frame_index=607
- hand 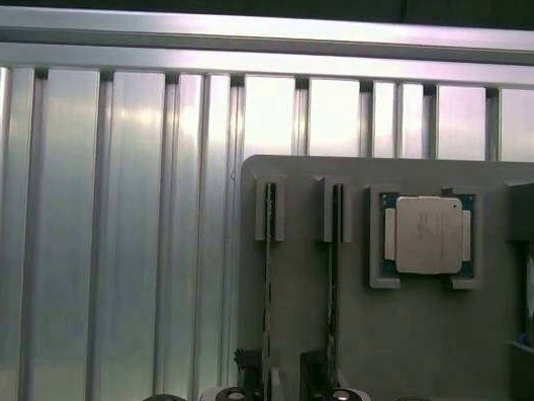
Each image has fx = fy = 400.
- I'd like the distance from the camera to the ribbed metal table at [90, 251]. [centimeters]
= 23.5
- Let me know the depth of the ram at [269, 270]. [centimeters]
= 22.9
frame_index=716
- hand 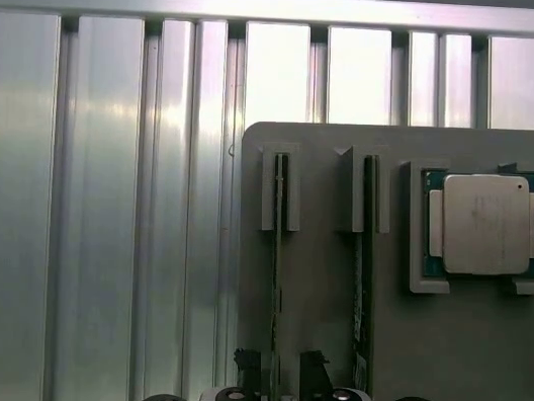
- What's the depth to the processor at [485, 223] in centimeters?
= 17.0
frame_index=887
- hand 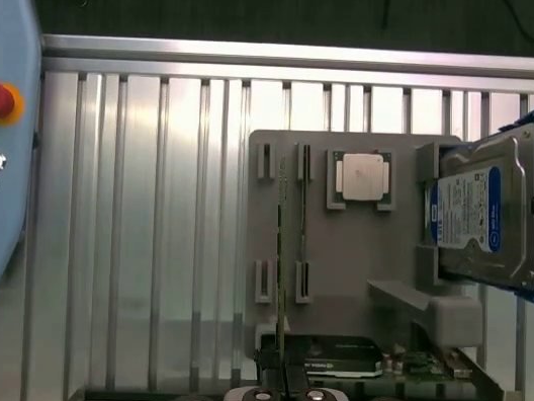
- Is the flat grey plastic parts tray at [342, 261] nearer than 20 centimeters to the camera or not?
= No.
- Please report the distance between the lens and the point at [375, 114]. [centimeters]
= 39.5
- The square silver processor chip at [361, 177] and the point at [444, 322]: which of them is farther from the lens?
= square silver processor chip at [361, 177]
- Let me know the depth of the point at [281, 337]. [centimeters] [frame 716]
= 17.6
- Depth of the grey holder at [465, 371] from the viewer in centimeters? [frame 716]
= 17.9
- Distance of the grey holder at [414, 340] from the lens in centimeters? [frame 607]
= 23.0
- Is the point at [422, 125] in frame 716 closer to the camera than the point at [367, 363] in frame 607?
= Yes.
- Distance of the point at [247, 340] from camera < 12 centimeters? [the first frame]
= No.
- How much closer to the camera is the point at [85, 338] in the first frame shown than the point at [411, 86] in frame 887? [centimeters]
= 17.0
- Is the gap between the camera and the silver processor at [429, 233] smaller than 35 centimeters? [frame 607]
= Yes.
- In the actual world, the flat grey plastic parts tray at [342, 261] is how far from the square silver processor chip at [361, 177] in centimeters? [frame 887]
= 8.0
